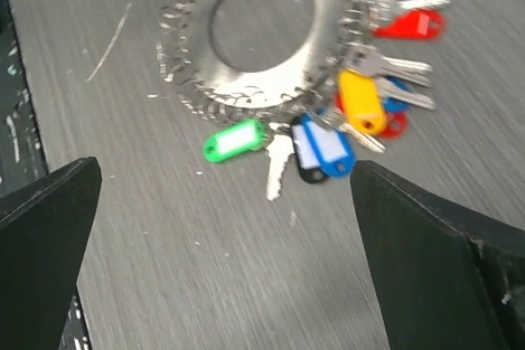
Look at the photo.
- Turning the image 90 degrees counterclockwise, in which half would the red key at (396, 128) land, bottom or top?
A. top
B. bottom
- A. top
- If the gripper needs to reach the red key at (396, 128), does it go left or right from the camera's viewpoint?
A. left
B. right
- B. right
